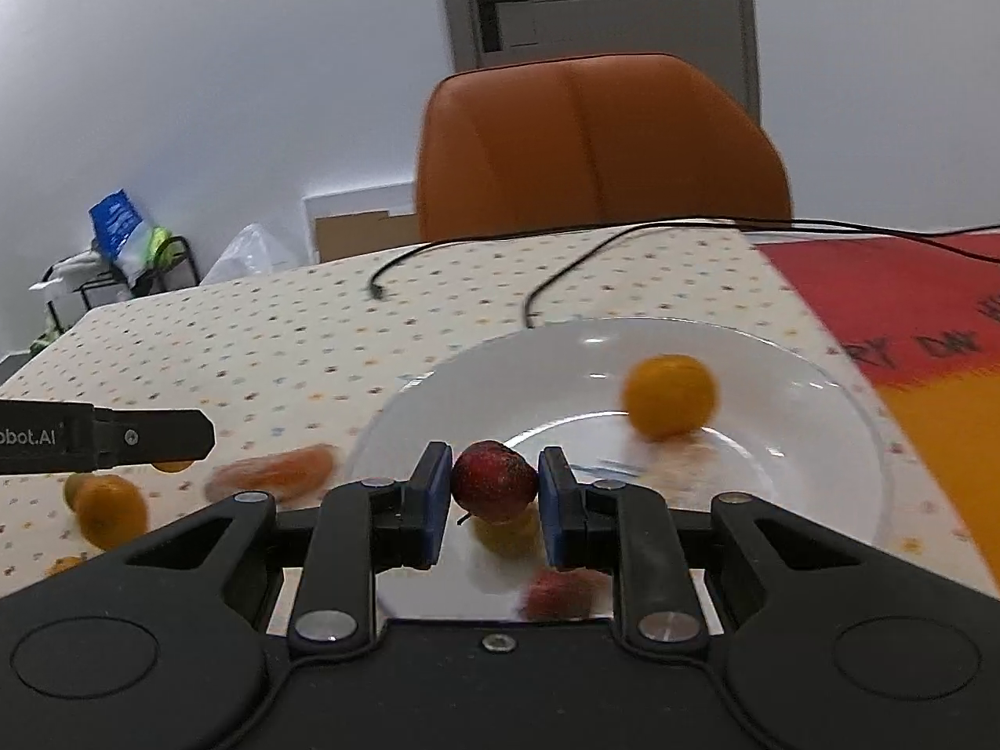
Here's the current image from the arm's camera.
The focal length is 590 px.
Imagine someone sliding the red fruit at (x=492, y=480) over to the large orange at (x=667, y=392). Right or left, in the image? right
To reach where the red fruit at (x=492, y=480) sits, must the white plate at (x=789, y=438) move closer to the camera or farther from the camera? closer
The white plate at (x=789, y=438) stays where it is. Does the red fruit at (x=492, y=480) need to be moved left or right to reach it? right
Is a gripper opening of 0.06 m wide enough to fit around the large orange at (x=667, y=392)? yep
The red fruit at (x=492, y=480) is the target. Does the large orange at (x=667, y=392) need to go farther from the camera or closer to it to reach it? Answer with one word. closer
